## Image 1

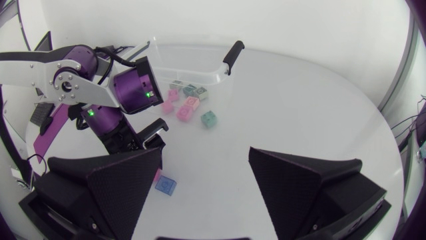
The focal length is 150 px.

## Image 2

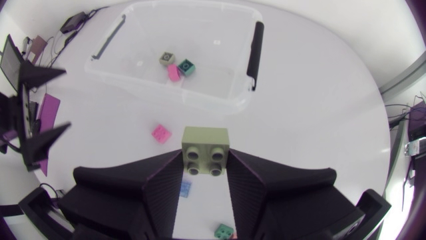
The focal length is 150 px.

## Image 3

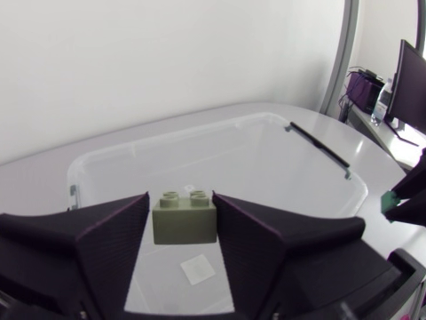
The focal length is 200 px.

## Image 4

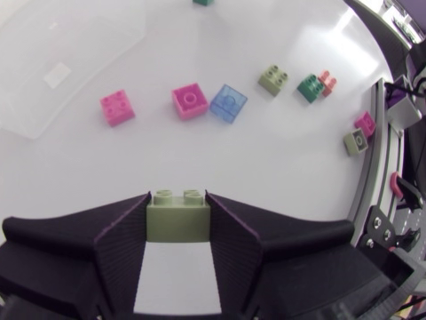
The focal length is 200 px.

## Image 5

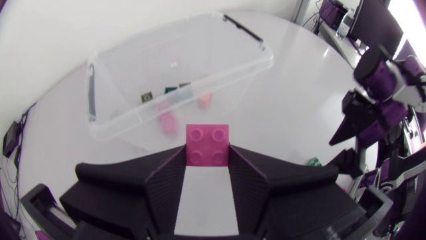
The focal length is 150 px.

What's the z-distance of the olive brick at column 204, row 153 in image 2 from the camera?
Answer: It's 9.8 cm away.
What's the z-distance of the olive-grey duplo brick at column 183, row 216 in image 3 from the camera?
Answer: The camera is 9.6 cm from the olive-grey duplo brick at column 183, row 216 in image 3.
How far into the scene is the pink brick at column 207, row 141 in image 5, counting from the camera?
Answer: The camera is 10.4 cm from the pink brick at column 207, row 141 in image 5.
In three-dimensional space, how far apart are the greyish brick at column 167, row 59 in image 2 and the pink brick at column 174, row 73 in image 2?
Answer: 5.3 cm
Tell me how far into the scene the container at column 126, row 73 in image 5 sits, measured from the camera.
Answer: Somewhere near 28.3 cm.
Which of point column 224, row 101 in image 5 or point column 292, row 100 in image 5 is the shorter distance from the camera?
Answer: Point column 224, row 101 in image 5, it seems.
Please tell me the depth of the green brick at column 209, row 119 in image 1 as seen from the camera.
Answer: It's roughly 36.0 cm from the lens.
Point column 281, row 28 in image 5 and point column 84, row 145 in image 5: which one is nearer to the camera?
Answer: The nearer one is point column 84, row 145 in image 5.
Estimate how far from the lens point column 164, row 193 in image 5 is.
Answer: The depth is 5.6 cm.
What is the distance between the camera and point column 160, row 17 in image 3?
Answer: Roughly 39.3 cm.
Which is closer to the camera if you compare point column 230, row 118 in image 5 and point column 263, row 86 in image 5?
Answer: Should be point column 230, row 118 in image 5.
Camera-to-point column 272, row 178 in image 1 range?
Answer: Close to 7.3 cm.
